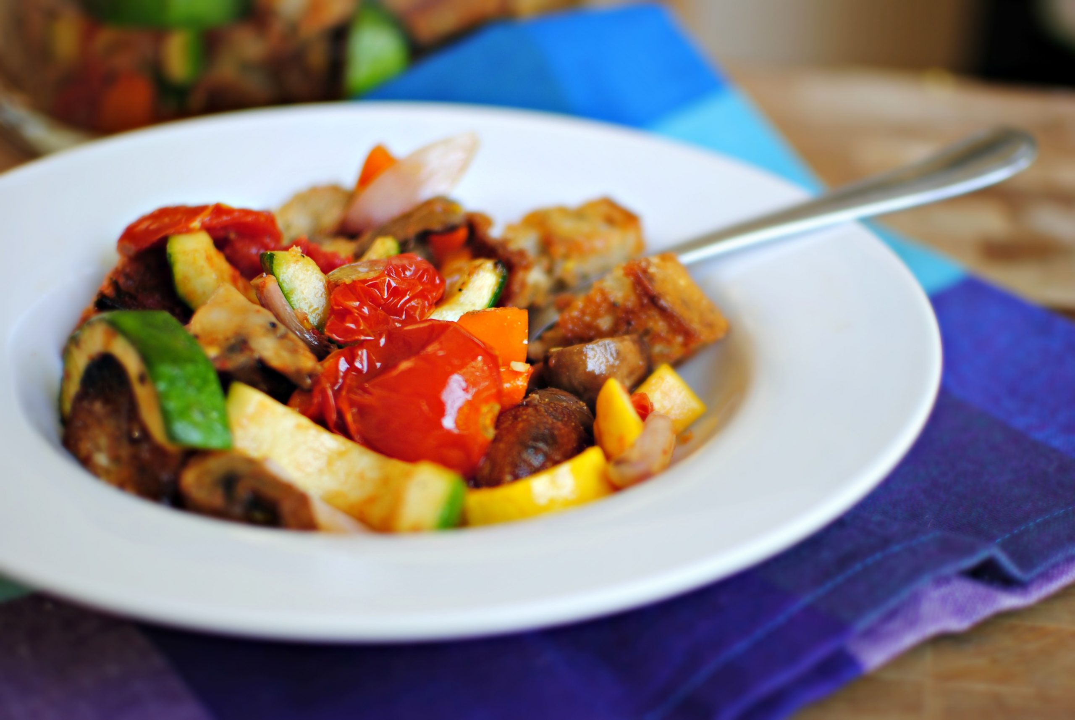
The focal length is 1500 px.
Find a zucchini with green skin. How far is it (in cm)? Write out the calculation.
Location: (344, 469)
Opposite edges: (228, 413), (458, 522)
Span in pixels = √((458 − 228)² + (522 − 413)²) = 255 px
True span ≈ 5.4 cm
Distance = focal length × true span ÷ span in pixels = 1500 × 5.4 ÷ 255 = 31.8 cm
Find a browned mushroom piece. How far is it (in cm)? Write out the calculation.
Location: (253, 495)
Opposite edges: (182, 474), (360, 528)
Span in pixels = √((360 − 182)² + (528 − 474)²) = 186 px
True span ≈ 3.7 cm
Distance = focal length × true span ÷ span in pixels = 1500 × 3.7 ÷ 186 = 29.8 cm
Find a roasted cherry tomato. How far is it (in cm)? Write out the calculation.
Location: (413, 393)
Opposite edges: (297, 393), (499, 400)
Span in pixels = √((499 − 297)² + (400 − 393)²) = 202 px
True span ≈ 4.5 cm
Distance = focal length × true span ÷ span in pixels = 1500 × 4.5 ÷ 202 = 33.4 cm
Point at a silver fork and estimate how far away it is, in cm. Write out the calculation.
Location: (861, 201)
Opposite edges: (530, 317), (1033, 141)
Span in pixels = √((1033 − 530)² + (317 − 141)²) = 533 px
True span ≈ 14.8 cm
Distance = focal length × true span ÷ span in pixels = 1500 × 14.8 ÷ 533 = 41.7 cm
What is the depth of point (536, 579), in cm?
27.3
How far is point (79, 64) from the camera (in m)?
0.466
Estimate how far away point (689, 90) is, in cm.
55.9
